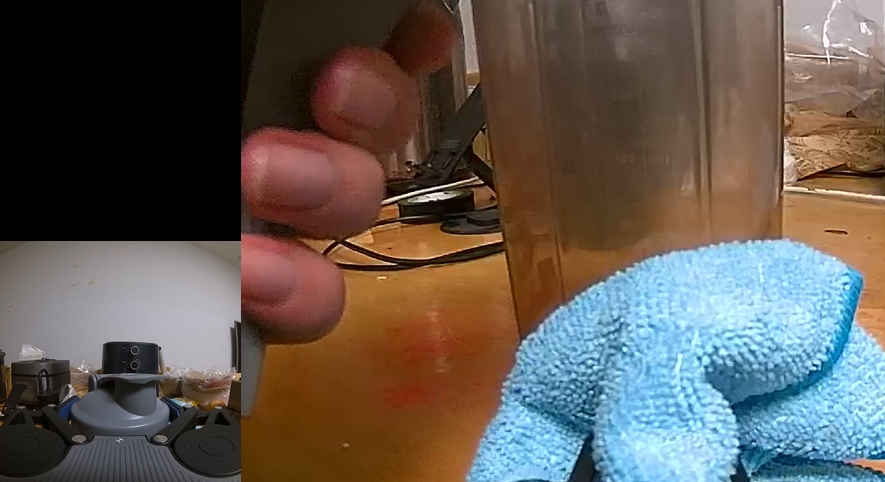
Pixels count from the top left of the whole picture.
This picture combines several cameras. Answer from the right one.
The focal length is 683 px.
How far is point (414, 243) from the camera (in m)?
0.51
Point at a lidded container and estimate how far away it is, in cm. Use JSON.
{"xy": [627, 89], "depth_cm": 15.3}
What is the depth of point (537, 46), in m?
0.15
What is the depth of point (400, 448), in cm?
21.5
